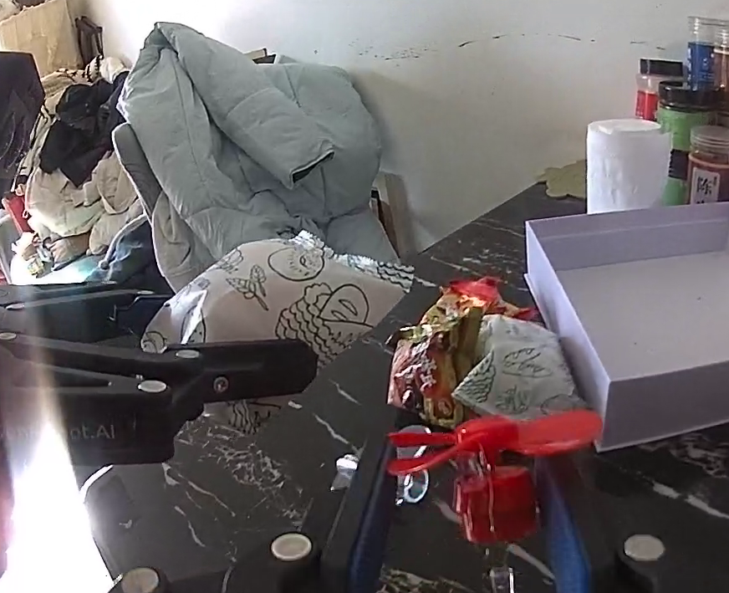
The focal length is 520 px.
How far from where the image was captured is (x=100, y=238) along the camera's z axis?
74.54 inches

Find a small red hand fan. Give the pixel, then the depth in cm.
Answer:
(493, 489), 10.1 cm

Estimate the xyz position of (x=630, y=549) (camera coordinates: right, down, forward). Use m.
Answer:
(0.039, 0.039, 0.064)

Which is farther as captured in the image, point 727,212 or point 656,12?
point 656,12

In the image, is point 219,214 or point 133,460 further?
point 219,214

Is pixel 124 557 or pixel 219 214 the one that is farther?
pixel 219 214

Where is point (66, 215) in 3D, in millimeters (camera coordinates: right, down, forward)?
(-1282, -344, 1905)

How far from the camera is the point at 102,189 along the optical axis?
1.893 m

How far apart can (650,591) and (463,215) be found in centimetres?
97.8

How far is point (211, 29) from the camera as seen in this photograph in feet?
4.709

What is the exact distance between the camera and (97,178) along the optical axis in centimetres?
189.2

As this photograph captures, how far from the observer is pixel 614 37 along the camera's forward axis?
23.58 inches

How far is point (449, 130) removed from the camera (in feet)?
3.022

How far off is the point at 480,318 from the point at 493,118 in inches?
24.90

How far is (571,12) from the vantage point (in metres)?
0.630

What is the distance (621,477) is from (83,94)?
2.472 metres

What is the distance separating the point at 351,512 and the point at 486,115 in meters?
0.859

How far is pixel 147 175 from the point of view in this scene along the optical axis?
2.773ft
